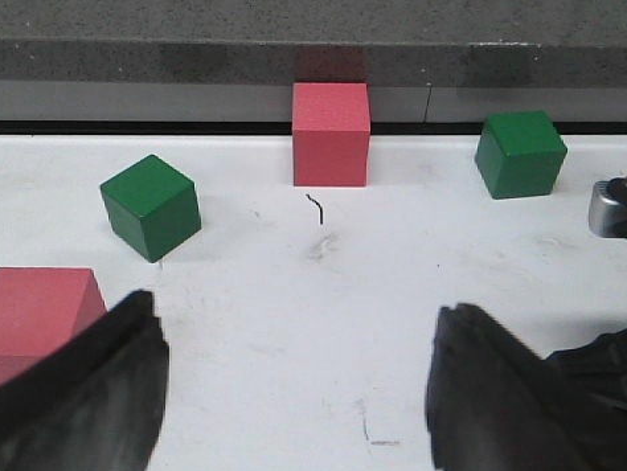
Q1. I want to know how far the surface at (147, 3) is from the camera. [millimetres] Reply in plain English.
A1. I'd estimate 531 mm.

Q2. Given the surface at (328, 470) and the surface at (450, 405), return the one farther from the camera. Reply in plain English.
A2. The surface at (328, 470) sits farther back.

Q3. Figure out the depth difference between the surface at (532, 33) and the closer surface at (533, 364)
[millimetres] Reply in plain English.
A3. Around 416 mm deeper.

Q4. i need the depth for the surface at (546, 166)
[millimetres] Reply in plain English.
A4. I'd say 496 mm.

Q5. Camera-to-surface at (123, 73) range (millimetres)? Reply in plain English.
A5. I'd estimate 518 mm.

